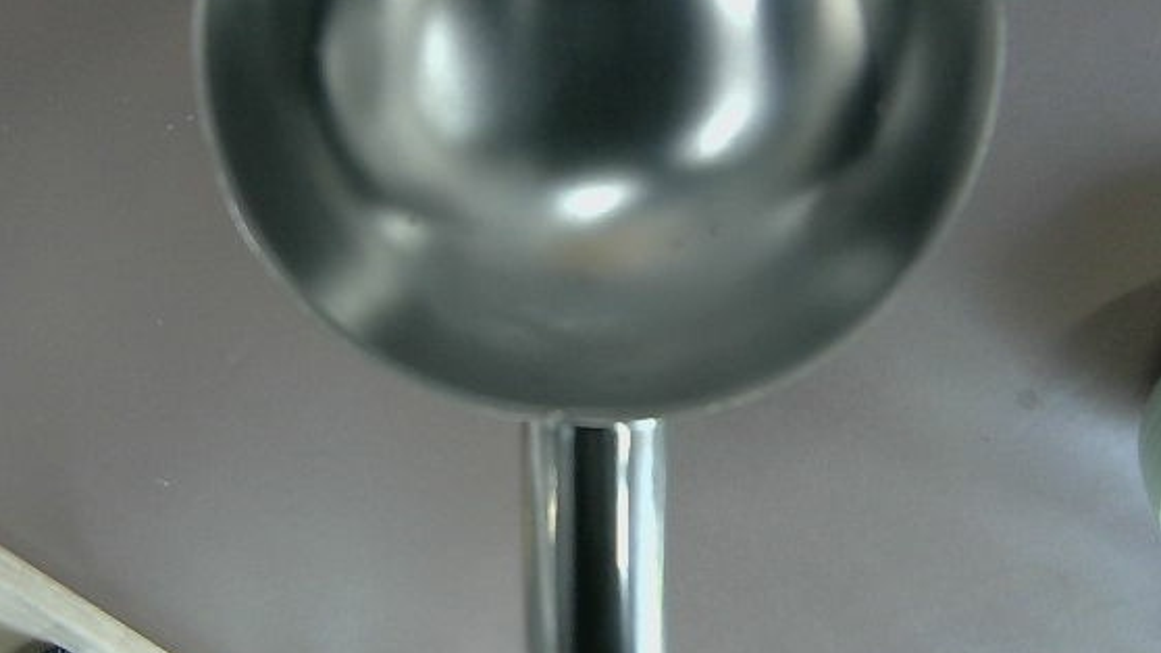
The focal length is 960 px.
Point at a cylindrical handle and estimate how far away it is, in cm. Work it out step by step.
Pixel: (591, 477)
Endpoints: (529, 581), (662, 581)
Span in pixels = 662 - 529 = 133 px
Actual span: about 1.7 cm
Depth = focal length * actual span / span in pixels = 960 * 1.7 / 133 = 12.3 cm
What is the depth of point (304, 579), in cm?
46.9
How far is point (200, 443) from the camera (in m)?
0.416
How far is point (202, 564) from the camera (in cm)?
46.1
